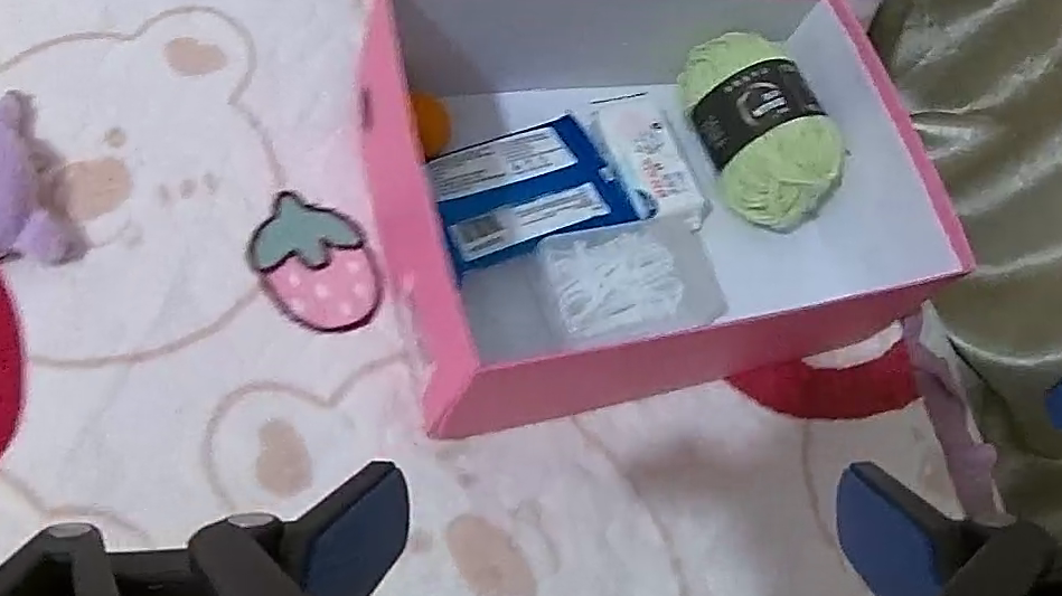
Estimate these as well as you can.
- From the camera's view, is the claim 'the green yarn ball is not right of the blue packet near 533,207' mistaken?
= yes
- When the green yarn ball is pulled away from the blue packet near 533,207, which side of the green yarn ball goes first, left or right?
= right
